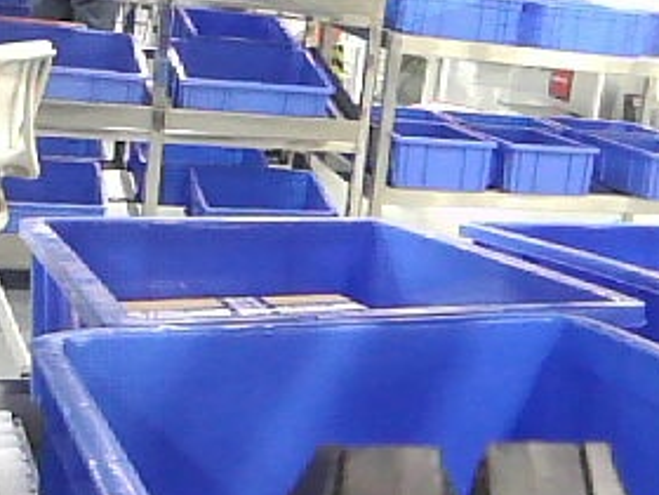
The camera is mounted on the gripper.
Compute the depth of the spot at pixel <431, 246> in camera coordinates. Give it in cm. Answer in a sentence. In camera coordinates, the spot at pixel <431, 246> has a depth of 100.4 centimetres.
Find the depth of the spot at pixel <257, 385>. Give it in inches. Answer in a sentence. The estimated depth of the spot at pixel <257, 385> from the camera is 25.7 inches.
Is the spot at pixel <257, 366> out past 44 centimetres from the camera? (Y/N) Y
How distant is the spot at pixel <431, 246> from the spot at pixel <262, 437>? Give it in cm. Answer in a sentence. Going straight from the spot at pixel <262, 437> to the spot at pixel <431, 246> covers 38.4 centimetres.
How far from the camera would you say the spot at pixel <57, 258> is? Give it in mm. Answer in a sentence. The spot at pixel <57, 258> lies at roughly 798 millimetres from the camera.
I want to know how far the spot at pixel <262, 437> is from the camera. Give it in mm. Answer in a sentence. Relative to the camera, the spot at pixel <262, 437> sits at a depth of 658 millimetres.
